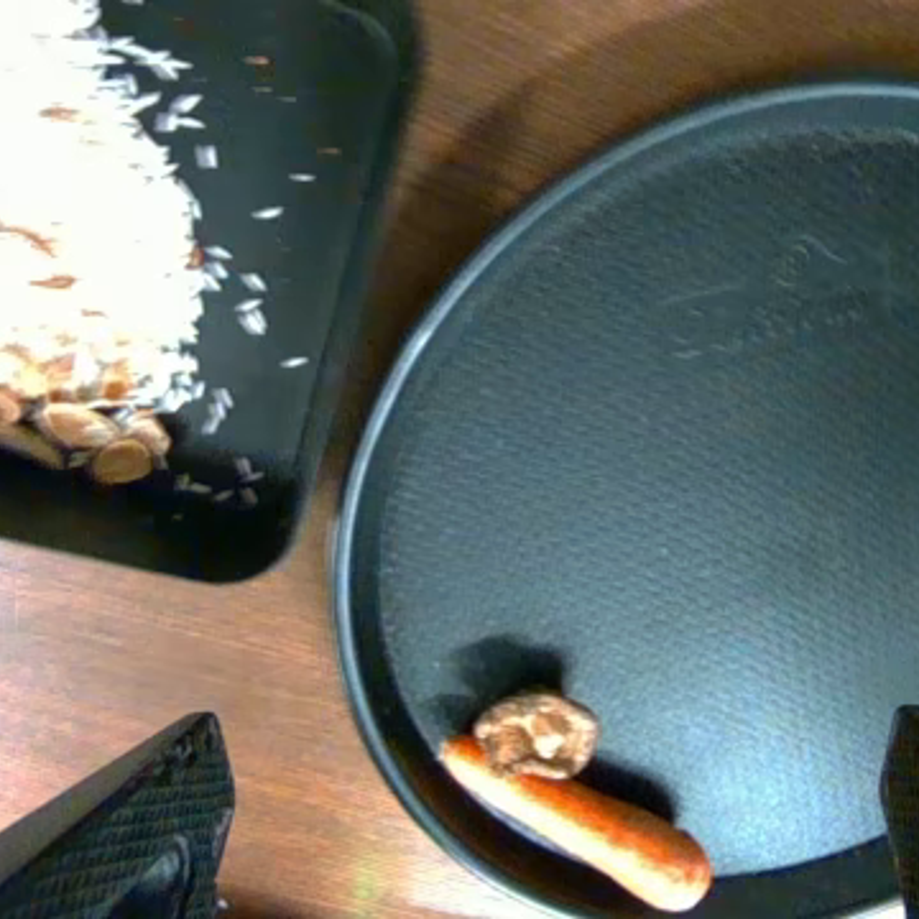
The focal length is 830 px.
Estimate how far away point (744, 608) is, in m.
0.339
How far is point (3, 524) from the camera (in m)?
0.250
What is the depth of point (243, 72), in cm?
24.7
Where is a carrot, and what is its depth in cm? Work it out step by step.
Position in the image: (598, 828)
Opposite edges: (558, 845), (591, 791)
Size in pixels = √((591 - 558)² + (845 - 791)²) = 63 px
Real size ≈ 2.5 cm
Distance from the camera = focal length · real size / size in pixels = 830 · 2.5 / 63 = 32.9 cm
